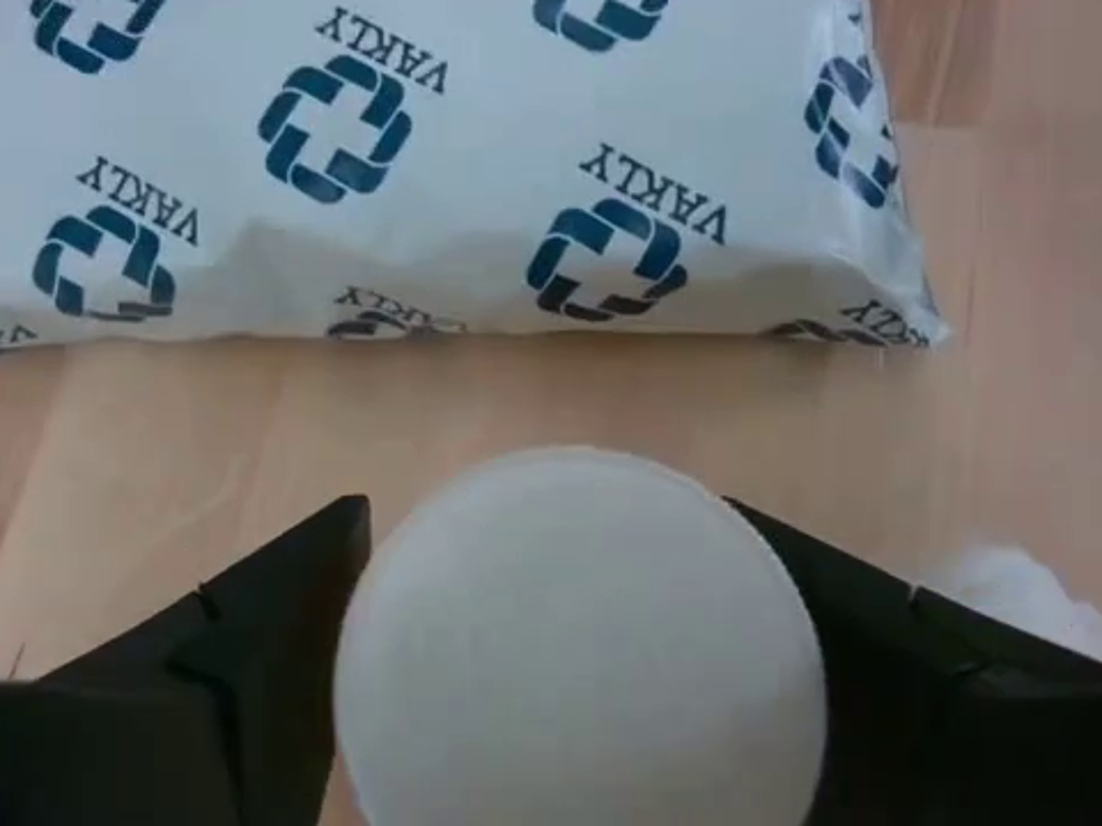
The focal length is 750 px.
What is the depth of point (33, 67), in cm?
12.6
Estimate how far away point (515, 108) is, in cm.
11.5
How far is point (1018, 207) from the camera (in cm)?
14.5
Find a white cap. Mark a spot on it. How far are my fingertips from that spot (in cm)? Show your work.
Where the fingertips would meet: pixel (553, 539), depth ≈ 10.9 cm
White cap: pixel (584, 684), depth ≈ 7.5 cm
Ahead = object depth - fingertip depth = 7.5 - 10.9 = -3.4 cm
Right of the fingertips ≈ 0.0 cm
Down from the fingertips ≈ 0.9 cm
Straight-line distance = √(ahead² + right² + down²) = √((-3.4)² + 0.0² + 0.9²) = 3.5 cm
